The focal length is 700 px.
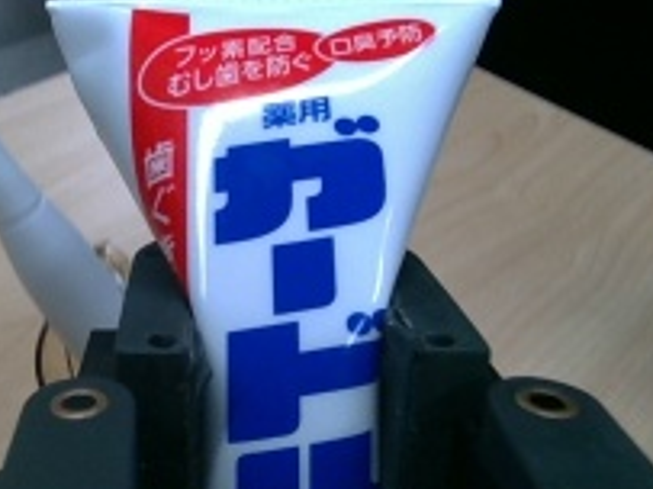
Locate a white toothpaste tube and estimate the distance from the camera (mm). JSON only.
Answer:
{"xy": [287, 191], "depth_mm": 82}

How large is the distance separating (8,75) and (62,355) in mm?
1334

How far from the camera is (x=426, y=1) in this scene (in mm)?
85

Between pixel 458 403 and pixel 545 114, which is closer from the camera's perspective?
pixel 458 403

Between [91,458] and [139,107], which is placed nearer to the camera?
[91,458]

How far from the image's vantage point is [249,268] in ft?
0.27

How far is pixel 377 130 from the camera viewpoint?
0.276 feet

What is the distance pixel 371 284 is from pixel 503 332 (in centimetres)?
29.5

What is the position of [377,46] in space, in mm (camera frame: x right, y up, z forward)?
(5, 23, 83)

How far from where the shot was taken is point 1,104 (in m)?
0.45

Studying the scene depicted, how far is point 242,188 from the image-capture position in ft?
0.27

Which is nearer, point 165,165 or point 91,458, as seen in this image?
point 91,458

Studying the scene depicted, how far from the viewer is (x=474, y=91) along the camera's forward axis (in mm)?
530

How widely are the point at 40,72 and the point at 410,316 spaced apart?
1.57m

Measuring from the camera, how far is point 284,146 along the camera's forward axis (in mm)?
81

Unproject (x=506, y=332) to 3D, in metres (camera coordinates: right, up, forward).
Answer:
(0.087, -0.044, 0.368)

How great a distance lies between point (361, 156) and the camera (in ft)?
0.28
